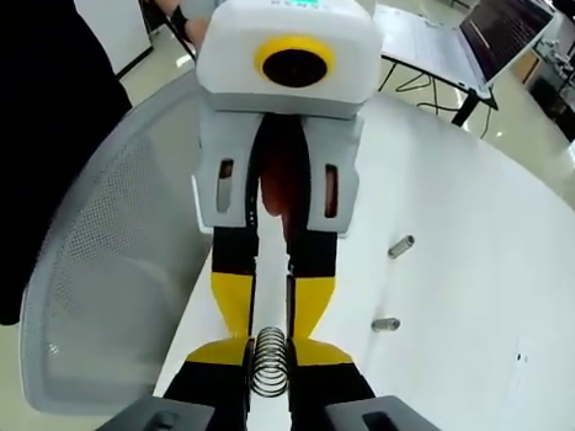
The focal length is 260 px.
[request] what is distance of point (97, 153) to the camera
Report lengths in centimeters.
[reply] 21 centimeters
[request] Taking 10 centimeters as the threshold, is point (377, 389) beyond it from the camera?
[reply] yes
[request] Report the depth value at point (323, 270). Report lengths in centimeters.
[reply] 12 centimeters
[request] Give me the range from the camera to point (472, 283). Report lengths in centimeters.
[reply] 34 centimeters
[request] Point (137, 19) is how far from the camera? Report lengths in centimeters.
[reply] 147 centimeters
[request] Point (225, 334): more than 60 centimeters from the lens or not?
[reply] no
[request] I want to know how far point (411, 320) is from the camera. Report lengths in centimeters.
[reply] 31 centimeters
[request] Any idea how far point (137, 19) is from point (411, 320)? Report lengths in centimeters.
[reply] 261 centimeters
